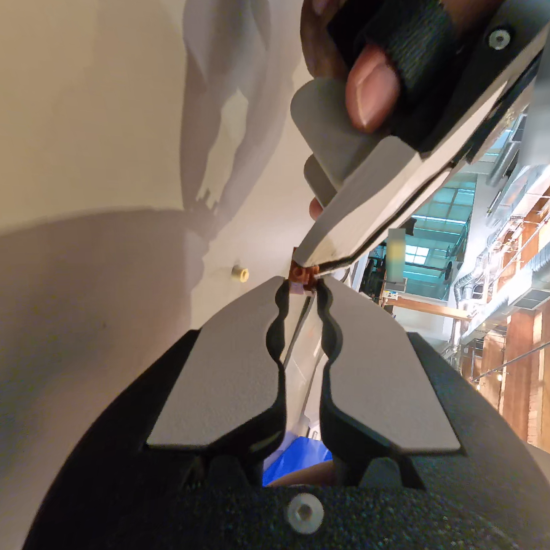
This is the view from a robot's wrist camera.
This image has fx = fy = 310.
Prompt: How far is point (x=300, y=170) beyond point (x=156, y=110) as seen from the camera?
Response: About 5.5 in.

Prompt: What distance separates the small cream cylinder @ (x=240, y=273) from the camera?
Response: About 7.4 in.

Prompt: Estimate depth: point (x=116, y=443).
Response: About 2.5 in.

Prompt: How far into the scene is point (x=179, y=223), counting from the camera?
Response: About 5.5 in.

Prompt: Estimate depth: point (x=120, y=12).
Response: About 4.1 in.

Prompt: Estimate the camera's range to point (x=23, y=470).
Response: About 3.7 in.

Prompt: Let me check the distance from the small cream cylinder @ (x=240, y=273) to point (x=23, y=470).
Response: About 4.8 in.

